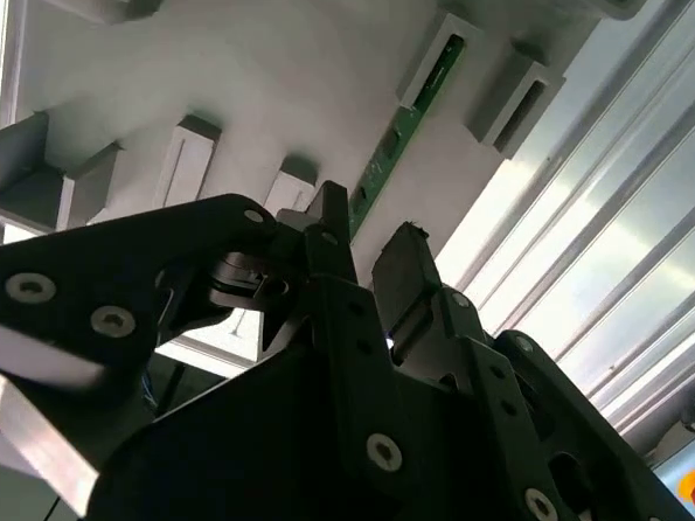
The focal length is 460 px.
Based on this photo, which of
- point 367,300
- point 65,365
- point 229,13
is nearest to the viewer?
point 65,365

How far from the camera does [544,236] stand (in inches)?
9.44

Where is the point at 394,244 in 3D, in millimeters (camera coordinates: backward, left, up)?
(-154, -15, 5)

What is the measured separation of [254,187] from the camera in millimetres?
216

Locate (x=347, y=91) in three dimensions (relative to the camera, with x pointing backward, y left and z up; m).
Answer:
(-0.193, 0.000, 0.071)

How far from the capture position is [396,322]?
0.13 meters

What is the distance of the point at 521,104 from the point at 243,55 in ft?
0.37

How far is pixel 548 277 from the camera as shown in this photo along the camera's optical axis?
25.3 cm

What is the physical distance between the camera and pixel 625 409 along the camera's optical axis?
0.31 meters

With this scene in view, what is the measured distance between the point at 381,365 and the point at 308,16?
5.97 inches

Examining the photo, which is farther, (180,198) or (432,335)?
(180,198)

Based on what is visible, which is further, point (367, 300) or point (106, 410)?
point (367, 300)

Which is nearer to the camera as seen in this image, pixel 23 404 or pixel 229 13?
pixel 23 404

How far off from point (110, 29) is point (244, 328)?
6.61 inches

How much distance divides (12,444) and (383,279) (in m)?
0.10

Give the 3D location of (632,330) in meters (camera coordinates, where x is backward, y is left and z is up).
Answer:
(-0.272, -0.166, -0.041)

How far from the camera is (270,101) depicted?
19.5cm

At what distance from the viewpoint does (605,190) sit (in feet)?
0.74

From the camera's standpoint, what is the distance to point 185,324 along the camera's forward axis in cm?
9.6

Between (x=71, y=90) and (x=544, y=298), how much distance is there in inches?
10.13

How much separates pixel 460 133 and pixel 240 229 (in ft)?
0.44

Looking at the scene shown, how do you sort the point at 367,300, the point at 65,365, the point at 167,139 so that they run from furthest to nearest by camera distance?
the point at 167,139
the point at 367,300
the point at 65,365

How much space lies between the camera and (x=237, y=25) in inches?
7.07
